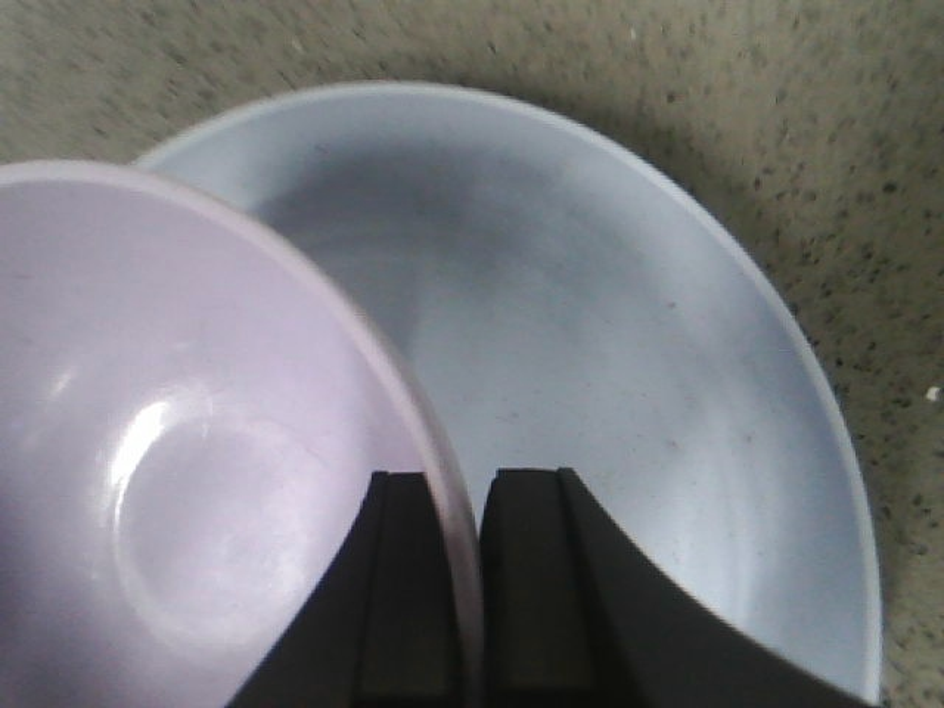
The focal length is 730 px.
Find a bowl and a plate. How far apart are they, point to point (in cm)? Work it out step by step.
Bowl: pixel (204, 406), depth ≈ 15.4 cm
Plate: pixel (581, 323), depth ≈ 18.3 cm
Offset in the image plane ≈ 8.5 cm
Depth offset = 18.3 - 15.4 = 2.9 cm
Distance = √(offset in the image plane² + depth offset²) = √(8.5² + 2.9²) = 9.0 cm
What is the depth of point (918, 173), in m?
0.18
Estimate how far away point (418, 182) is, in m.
0.19
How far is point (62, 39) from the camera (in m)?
0.24
